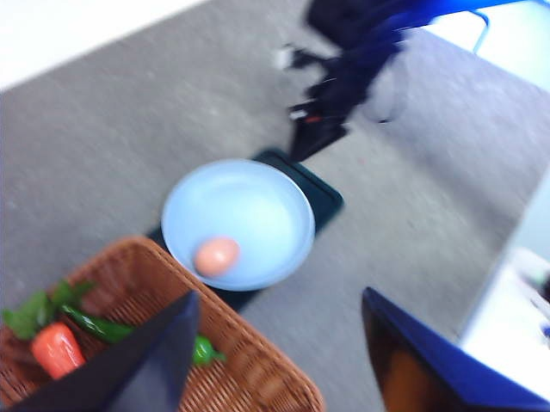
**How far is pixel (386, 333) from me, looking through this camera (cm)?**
I'd say 10.0 cm.

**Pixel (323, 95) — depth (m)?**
0.439 m from the camera.

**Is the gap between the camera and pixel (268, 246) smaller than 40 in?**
yes

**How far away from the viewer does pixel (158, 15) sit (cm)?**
Roughly 84.8 cm from the viewpoint.

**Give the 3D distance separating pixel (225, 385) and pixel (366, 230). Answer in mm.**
It's about 293 mm.

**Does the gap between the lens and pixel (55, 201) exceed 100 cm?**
no

